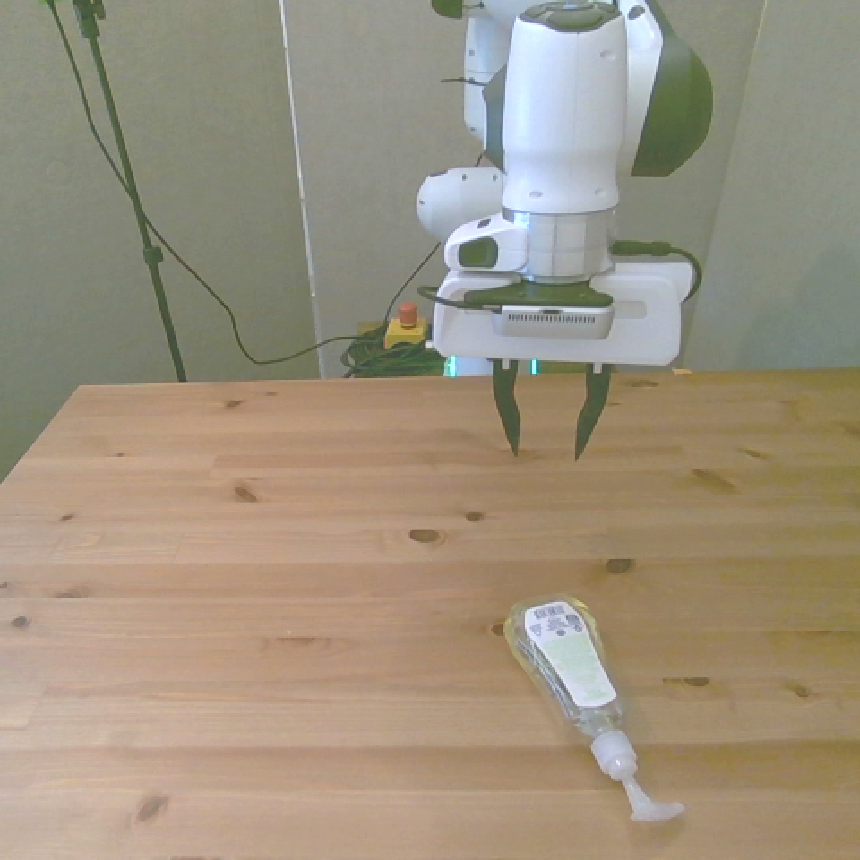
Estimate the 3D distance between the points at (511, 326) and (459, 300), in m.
0.048
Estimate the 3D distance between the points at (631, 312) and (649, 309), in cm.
1.4
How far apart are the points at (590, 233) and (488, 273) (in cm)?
8.2
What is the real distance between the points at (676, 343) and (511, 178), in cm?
18.3
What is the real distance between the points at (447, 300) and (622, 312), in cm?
13.9
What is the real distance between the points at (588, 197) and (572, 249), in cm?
3.7
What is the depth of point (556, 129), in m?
0.485
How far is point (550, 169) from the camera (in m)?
0.501
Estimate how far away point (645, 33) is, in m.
0.602
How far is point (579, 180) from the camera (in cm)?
50.2
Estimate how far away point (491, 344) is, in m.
0.596
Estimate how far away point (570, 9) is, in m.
0.484
